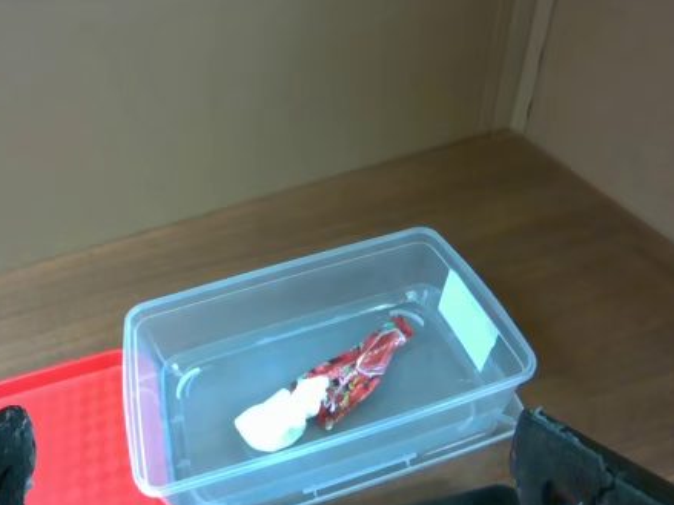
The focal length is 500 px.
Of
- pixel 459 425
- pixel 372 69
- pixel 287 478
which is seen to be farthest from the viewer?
pixel 372 69

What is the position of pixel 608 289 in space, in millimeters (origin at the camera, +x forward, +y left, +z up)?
(584, -293, -40)

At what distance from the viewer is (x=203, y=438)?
460 mm

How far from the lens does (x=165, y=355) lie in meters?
0.498

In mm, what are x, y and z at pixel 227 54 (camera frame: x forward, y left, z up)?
(582, 131, 238)

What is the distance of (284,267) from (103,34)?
326 mm

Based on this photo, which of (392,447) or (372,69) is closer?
(392,447)

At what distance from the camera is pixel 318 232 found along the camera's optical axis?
669 mm

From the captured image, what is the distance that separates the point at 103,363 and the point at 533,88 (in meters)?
0.703

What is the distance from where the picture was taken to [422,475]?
0.438 m

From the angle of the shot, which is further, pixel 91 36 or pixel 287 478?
pixel 91 36

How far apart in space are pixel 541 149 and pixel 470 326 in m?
0.417

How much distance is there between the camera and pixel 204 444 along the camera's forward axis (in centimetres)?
45.6

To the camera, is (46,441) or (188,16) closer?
(46,441)

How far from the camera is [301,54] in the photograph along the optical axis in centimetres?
62.1

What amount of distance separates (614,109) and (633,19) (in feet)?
0.340

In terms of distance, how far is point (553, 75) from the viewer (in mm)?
735

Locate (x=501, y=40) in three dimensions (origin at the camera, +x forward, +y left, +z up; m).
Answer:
(0.727, -0.227, 0.297)

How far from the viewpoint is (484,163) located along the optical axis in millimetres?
766

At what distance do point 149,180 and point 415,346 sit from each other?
0.398m

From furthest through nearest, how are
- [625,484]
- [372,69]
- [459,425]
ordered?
[372,69] > [459,425] > [625,484]

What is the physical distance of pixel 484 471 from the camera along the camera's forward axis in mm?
440

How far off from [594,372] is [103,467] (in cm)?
47.3
